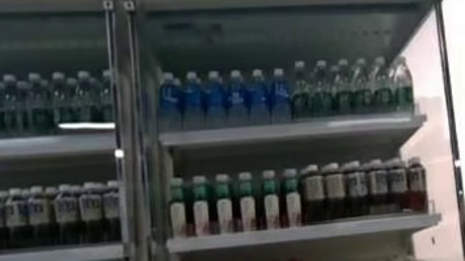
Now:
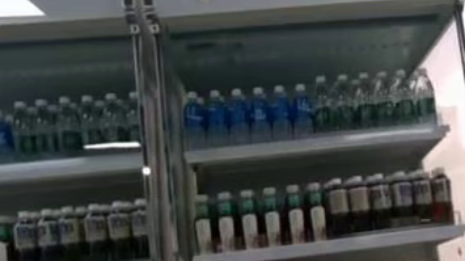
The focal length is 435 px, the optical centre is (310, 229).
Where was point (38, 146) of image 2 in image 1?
[6, 123]
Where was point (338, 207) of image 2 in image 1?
[314, 194]
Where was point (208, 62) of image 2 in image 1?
[186, 42]
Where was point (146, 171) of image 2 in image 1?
[118, 153]
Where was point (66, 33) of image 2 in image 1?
[35, 6]
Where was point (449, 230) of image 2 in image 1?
[424, 219]
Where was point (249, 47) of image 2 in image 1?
[228, 29]
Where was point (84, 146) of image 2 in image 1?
[55, 125]
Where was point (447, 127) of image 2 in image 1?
[424, 117]
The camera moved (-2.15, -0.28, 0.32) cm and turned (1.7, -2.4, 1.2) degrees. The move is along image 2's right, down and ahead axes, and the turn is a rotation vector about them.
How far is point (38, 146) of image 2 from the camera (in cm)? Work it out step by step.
In image 1: (6, 123)
Lens distortion: small
Corrected for the turn = (6, 123) rotated by (-1.7, 2.4, -1.2) degrees = (32, 145)
Parallax in x = 32 − 38 = -6 px, too small to triangulate
Depth ≈ 137.2 cm
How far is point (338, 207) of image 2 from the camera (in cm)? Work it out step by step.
In image 1: (314, 194)
Lens distortion: small
Corrected for the turn = (314, 194) rotated by (-1.7, 2.4, -1.2) degrees = (332, 207)
Parallax in x = 332 − 338 = -6 px, too small to triangulate
Depth ≈ 140.1 cm
